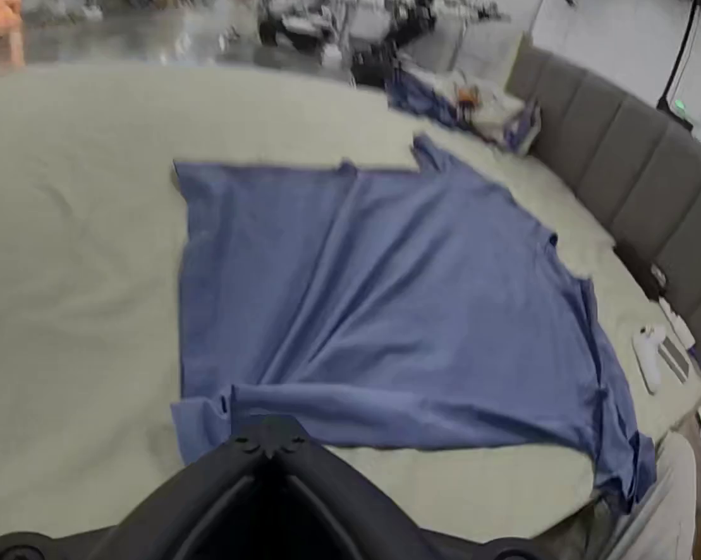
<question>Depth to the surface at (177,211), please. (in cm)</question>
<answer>36.0</answer>
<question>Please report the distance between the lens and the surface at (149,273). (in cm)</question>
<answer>28.8</answer>
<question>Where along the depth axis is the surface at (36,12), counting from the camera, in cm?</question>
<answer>312.8</answer>
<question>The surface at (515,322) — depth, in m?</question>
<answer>0.411</answer>
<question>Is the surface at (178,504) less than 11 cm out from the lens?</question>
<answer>Yes.</answer>
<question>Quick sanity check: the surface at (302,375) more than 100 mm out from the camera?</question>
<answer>Yes.</answer>
